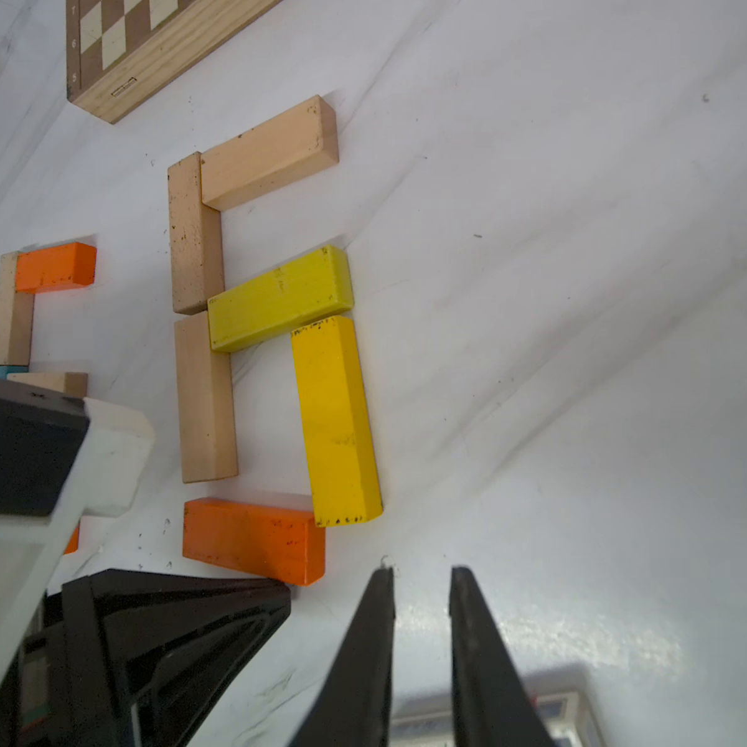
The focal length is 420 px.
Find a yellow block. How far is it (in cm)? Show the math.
Location: (342, 465)
Edges: (303, 425), (367, 416)
Size in the image = sqrt((367 - 303)^2 + (425 - 416)^2) = 65 px
Physical size: about 3.2 cm
Distance from the camera = focal length * physical size / size in the image = 420 * 3.2 / 65 = 20.7 cm
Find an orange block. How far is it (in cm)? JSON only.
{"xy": [263, 540], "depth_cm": 21.0}
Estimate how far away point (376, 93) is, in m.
0.217
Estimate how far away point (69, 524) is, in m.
0.121
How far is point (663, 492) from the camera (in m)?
0.150
